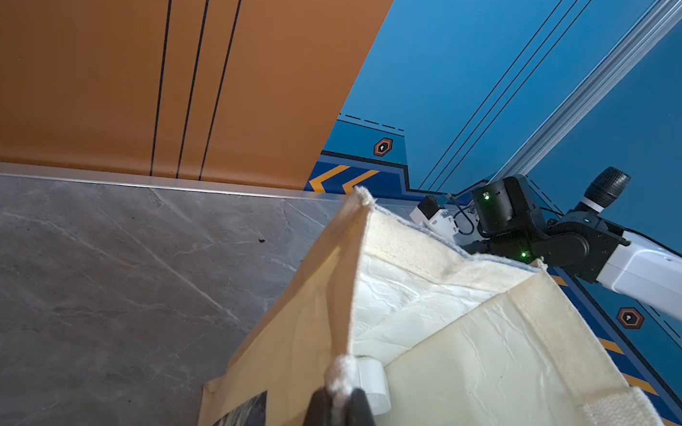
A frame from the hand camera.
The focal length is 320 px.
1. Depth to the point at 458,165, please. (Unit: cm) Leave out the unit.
87.3
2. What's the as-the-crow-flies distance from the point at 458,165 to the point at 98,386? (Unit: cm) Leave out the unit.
83.5
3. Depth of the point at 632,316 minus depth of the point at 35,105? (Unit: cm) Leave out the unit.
41.1
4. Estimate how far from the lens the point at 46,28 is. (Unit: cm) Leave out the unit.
35.6
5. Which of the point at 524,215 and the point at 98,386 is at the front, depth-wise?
point at 98,386
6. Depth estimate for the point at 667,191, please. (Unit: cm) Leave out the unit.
74.7
